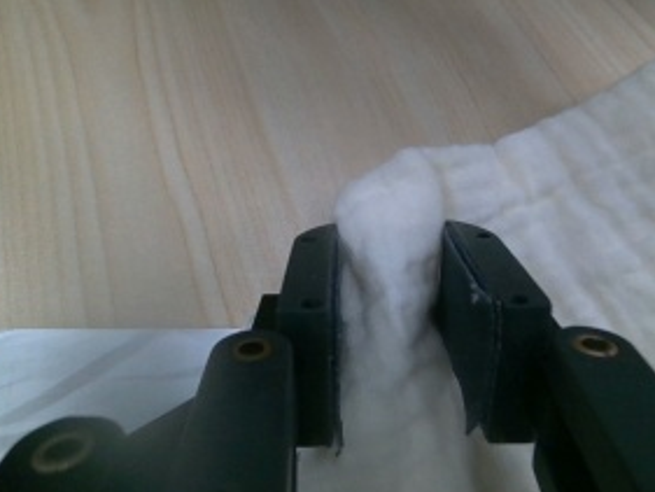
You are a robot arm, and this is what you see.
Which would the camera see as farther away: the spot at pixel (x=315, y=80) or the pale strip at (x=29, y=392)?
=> The spot at pixel (x=315, y=80)
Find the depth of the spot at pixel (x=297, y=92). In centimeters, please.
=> ~13.9 cm
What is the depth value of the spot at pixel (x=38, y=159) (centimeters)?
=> ~13.3 cm
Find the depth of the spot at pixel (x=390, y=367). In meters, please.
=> ~0.088 m
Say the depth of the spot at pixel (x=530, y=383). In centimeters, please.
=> ~7.1 cm
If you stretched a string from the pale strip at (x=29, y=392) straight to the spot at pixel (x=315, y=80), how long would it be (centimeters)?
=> ~10.1 cm
